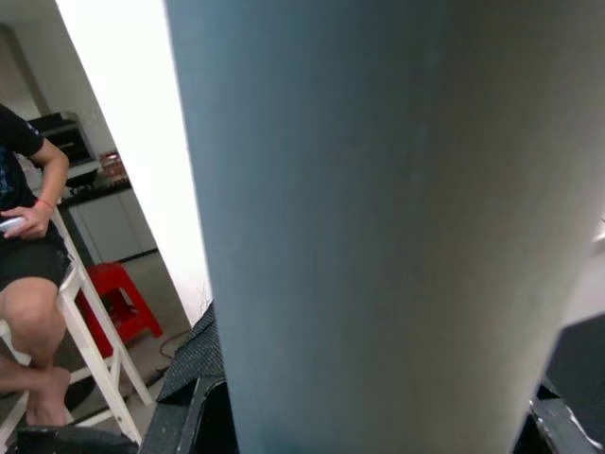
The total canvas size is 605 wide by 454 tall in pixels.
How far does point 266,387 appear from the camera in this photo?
0.201ft

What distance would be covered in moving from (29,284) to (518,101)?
49.08 inches

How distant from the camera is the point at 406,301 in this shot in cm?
5.1

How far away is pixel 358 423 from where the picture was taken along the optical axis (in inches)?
2.36

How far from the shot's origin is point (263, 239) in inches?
2.06

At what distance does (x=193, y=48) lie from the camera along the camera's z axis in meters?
0.048

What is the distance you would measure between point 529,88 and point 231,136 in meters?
0.036

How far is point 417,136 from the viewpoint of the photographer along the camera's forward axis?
1.76 inches

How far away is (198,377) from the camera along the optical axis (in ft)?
0.227

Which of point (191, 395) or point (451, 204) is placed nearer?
point (451, 204)

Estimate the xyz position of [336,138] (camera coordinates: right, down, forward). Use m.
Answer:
(0.004, -0.010, 0.045)

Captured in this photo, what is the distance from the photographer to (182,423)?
0.065m

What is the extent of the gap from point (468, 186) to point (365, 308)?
0.80 inches

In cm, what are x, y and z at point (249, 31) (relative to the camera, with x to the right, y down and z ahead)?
(-0.6, -2.2, 4.5)

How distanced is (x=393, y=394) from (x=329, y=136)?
3.9cm

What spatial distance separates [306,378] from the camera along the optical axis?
58mm

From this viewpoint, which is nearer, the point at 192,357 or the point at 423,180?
the point at 423,180

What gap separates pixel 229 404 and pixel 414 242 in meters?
0.045

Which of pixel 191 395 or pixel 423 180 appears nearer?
pixel 423 180

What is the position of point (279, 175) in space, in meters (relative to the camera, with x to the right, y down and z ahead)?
(-0.003, -0.006, 0.048)
